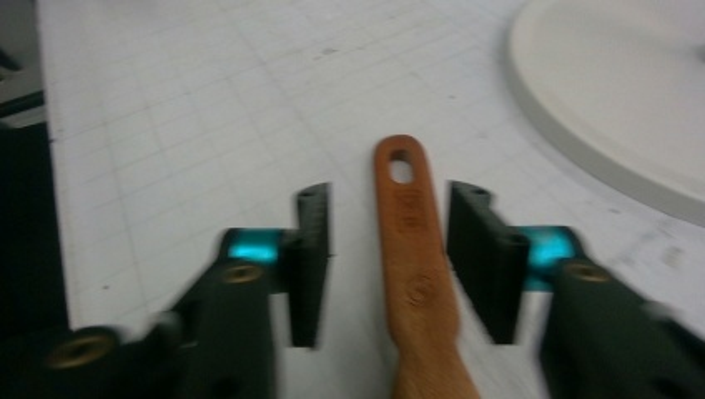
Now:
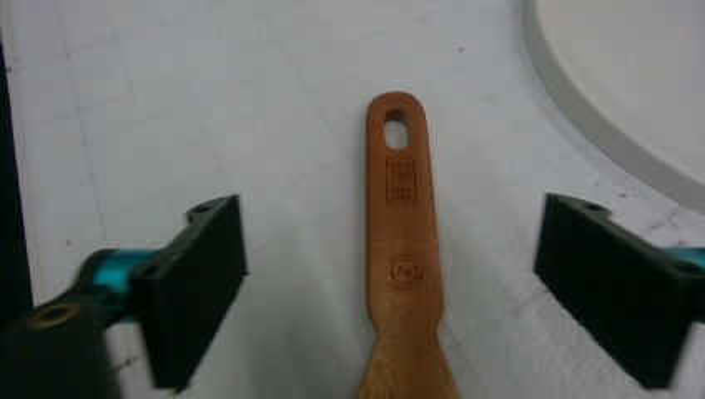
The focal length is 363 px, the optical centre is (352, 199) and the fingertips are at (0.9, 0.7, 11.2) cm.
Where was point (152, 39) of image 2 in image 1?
[178, 106]
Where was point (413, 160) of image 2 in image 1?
[418, 192]
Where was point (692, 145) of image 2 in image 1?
[668, 161]
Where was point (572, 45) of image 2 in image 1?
[548, 85]
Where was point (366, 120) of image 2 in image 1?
[373, 160]
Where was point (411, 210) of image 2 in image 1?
[421, 235]
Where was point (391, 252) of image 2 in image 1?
[406, 274]
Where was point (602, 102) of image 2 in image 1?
[581, 130]
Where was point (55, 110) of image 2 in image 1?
[94, 171]
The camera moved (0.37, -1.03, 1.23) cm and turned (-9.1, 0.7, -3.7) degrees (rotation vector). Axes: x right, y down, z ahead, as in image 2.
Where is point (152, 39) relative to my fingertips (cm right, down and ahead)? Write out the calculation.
In image 1: (178, 106)
Lens distortion: small
With the camera's turn undone = (178, 106) rotated by (9.1, -0.7, 3.7) degrees = (171, 28)
Disparity in x = 171 - 152 = 19 px
Pixels from centre = 171 - 352 = -181 px
Depth = (focal length * move right - pixels from centre * move ahead) / disparity = (363 * 0.37 - (-181) * 1.23) / 19 = (134.31 - (-222.63)) / 19 = 356.94 / 19 = 18.8 cm
Right of the camera ~ -10.5 cm
Down from the camera ~ -8.4 cm
From the fingertips = (right, down, depth) - fingertips = (-10.5, -8.4, 18.8) - (0.9, 0.7, 11.2) = (-11.4, -9.1, 7.6) cm
Between the fingers? no
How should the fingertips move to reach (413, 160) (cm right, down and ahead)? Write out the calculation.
In image 1: (418, 192)
Lens distortion: small
With the camera's turn undone = (418, 192) rotated by (9.1, -0.7, 3.7) degrees = (417, 138)
Disparity in y = 138 - 160 = -22 px
Pixels from centre = 138 - 199 = -61 px
Depth = (focal length * move down - pixels from centre * move ahead) / disparity = (363 * (-1.03) - (-61) * 1.23) / (-22) = (-373.89 - (-75.03)) / (-22) = -298.86 / (-22) = 13.6 cm
Right of the camera = (x - centre x) * depth / focal length = (413 - 352) * 13.6 / 363 = 2.3 cm
Down from the camera = (y - centre y) * depth / focal length = (160 - 199) * 13.6 / 363 = -1.5 cm
From the fingertips = (right, down, depth) - fingertips = (2.3, -1.5, 13.6) - (0.9, 0.7, 11.2) = (1.4, -2.2, 2.4) cm
Between the fingers? no
